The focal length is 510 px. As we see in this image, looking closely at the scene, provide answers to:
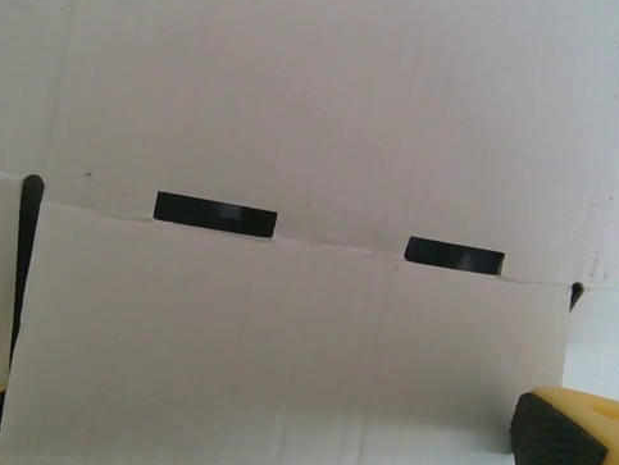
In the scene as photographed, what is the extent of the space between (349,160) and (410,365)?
0.134 ft

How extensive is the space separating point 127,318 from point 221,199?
2.6 centimetres

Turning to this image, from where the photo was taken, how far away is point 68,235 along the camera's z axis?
82 mm

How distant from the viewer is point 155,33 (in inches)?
3.31

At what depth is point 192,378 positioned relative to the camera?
0.289 ft

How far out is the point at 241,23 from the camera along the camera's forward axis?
0.287 feet

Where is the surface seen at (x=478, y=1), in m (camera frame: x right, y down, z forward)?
(0.033, -0.045, 0.099)

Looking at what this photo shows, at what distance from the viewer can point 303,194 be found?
0.302 ft

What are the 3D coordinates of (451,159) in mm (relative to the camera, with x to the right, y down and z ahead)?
(27, -14, 100)

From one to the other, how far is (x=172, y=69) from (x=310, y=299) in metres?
0.048

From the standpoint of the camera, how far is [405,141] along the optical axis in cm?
9.7

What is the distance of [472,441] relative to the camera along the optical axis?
0.103m

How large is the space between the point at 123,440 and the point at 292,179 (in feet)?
0.179

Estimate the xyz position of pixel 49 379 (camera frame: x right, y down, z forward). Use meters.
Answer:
(-0.044, 0.025, 0.081)

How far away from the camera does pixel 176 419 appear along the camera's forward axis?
0.288 ft

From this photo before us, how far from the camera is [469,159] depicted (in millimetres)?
101

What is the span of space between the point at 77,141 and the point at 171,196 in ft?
0.060
